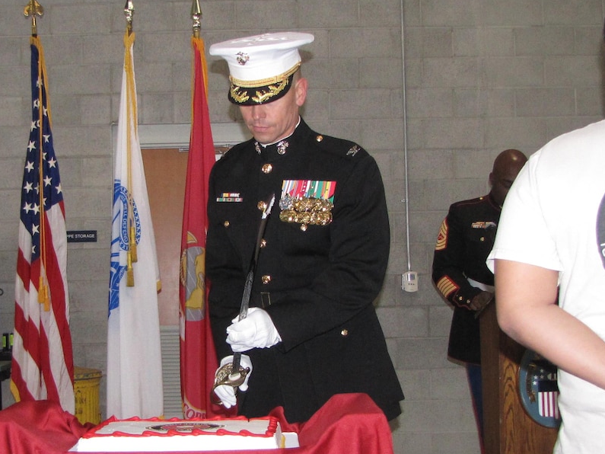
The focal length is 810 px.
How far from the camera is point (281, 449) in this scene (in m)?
1.20

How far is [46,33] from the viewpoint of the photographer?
15.5ft

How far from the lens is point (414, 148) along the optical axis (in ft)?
16.2

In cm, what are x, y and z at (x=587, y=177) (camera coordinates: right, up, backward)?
(39, 7, -116)

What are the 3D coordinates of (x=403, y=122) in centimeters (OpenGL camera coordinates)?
(59, 62, -493)

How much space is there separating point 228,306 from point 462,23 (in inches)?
137

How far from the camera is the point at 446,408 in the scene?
4836 mm

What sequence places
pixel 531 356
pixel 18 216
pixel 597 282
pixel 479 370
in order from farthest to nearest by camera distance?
1. pixel 18 216
2. pixel 479 370
3. pixel 531 356
4. pixel 597 282

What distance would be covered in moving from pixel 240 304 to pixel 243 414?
267 mm

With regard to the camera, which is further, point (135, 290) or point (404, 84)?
point (404, 84)

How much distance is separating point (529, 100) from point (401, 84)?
0.76m

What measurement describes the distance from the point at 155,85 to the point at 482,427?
2681 millimetres

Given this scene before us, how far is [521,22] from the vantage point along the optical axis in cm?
503

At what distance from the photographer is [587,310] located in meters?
1.17

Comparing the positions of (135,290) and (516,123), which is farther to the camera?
(516,123)

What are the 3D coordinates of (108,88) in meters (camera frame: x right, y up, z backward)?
(-1.16, 0.83, -4.75)

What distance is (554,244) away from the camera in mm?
1185

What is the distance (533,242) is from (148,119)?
3.86 meters

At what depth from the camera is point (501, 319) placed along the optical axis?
4.06 feet

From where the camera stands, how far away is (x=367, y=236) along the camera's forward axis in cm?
187

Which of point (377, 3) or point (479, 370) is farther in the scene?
point (377, 3)

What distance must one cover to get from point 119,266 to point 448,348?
1.69 metres

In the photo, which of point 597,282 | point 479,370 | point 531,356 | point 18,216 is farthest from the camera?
point 18,216
